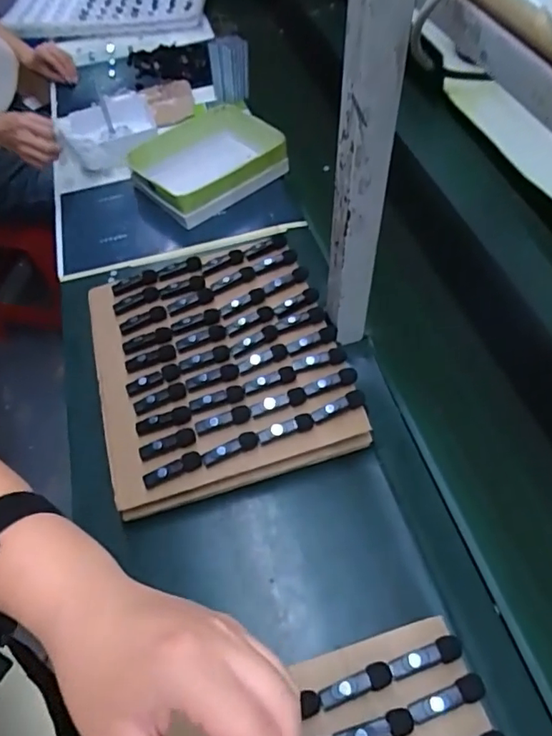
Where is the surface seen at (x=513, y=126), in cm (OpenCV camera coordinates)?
(48.3, -49.2, 109.2)

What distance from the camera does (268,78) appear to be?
1085 millimetres

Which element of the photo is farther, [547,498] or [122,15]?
[122,15]

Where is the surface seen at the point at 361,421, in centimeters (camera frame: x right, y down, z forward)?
(9.7, 6.1, 61.1)

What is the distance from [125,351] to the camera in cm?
69.9

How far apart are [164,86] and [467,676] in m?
1.196

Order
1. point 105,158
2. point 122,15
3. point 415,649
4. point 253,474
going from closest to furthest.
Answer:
1. point 415,649
2. point 253,474
3. point 105,158
4. point 122,15

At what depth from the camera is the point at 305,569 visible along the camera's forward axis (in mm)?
570

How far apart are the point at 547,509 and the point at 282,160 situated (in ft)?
2.207

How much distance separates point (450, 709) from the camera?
43.9 centimetres

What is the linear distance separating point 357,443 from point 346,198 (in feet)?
0.885

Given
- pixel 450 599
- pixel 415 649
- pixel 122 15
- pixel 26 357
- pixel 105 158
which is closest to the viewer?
pixel 415 649

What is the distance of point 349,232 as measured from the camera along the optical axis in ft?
1.861

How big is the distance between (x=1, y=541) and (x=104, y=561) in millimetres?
55

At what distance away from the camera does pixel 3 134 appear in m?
0.926

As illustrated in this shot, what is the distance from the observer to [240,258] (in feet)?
2.514

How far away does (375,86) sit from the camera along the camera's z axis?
0.447 m

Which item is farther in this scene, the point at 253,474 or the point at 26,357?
the point at 26,357

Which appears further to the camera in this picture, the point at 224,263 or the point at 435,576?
the point at 224,263

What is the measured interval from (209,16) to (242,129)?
0.586m

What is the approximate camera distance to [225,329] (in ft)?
2.302

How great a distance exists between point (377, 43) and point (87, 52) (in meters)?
1.196

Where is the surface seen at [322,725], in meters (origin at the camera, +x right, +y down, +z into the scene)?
(0.038, 0.294, 0.441)
